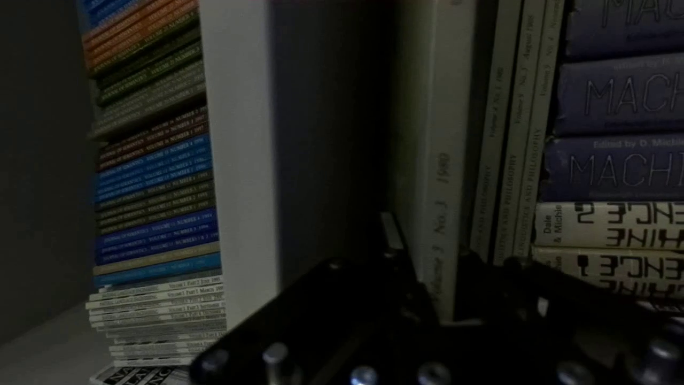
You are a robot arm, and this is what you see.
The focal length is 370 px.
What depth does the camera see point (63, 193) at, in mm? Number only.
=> 481
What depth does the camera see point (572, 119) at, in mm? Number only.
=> 204
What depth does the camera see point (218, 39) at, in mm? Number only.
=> 110
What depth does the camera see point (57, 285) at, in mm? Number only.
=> 475
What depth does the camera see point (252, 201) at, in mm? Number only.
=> 121
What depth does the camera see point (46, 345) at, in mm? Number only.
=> 414
